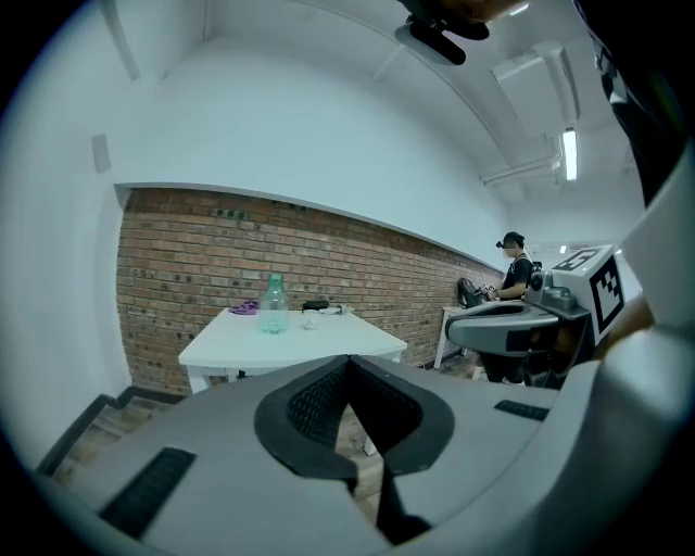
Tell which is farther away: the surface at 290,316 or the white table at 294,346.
The surface at 290,316 sits farther back.

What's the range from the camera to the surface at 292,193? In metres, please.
Close to 0.855 m.

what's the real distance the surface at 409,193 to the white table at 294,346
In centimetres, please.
Roughly 139.2 cm.

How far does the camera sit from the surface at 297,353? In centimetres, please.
The surface at 297,353 sits about 50.2 cm away.

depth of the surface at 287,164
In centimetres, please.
Roughly 82.6 cm from the viewpoint.

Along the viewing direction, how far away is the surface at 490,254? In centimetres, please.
Close to 218.5 cm.

